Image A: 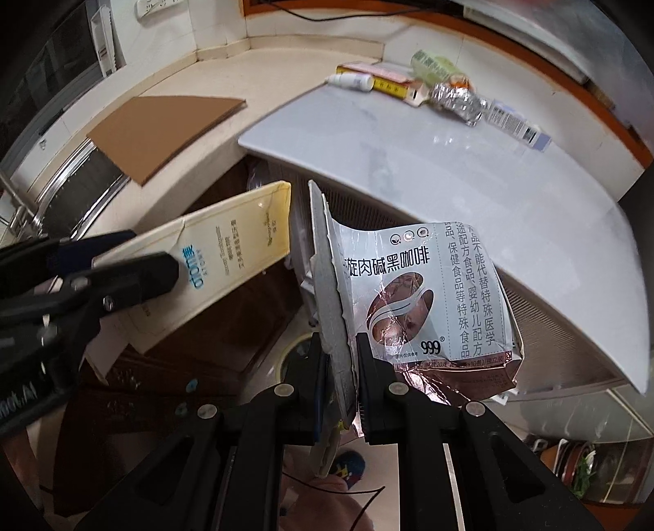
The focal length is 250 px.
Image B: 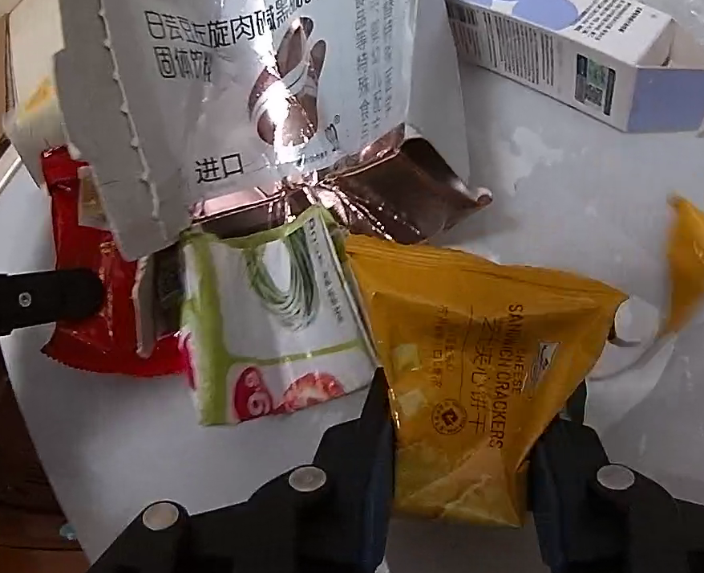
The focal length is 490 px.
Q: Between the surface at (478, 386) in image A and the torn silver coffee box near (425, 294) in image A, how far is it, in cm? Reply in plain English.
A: A string stretched from the torn silver coffee box near (425, 294) in image A to the surface at (478, 386) in image A would measure 5.5 cm.
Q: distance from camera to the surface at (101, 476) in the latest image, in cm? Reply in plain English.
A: By my estimate, the surface at (101, 476) in the latest image is 16.9 cm from the camera.
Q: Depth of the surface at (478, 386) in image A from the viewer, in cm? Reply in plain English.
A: The surface at (478, 386) in image A sits 10.3 cm from the camera.
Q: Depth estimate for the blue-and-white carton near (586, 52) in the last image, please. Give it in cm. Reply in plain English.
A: The camera is separated from the blue-and-white carton near (586, 52) in the last image by 12.7 cm.
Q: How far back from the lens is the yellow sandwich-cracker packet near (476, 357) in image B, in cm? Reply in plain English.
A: The yellow sandwich-cracker packet near (476, 357) in image B appears at a camera distance of 8.4 cm.
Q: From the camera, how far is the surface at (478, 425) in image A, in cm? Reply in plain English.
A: Measured from the camera, the surface at (478, 425) in image A is 5.5 cm away.
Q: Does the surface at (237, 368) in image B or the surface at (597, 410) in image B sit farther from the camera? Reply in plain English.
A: Comparing the surface at (597, 410) in image B and the surface at (237, 368) in image B, the more distant object is the surface at (237, 368) in image B.
